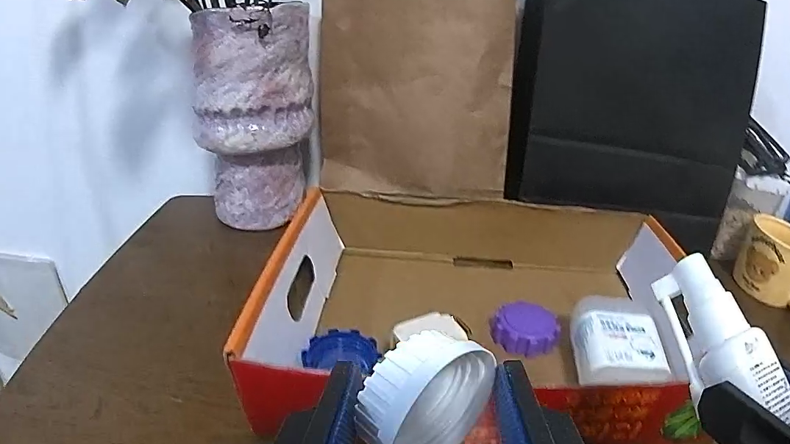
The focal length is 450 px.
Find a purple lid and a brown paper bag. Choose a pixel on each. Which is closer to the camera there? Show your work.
Purple lid: at (523, 327), depth ≈ 33.6 cm
Brown paper bag: at (419, 82), depth ≈ 43.3 cm
Depths: 33.6 < 43.3
Closer: purple lid
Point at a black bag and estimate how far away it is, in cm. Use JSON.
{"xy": [638, 82], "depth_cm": 38.2}
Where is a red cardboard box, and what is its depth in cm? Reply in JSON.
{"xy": [282, 399], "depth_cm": 22.7}
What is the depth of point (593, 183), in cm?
43.4
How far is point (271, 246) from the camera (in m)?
0.446
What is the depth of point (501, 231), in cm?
42.5
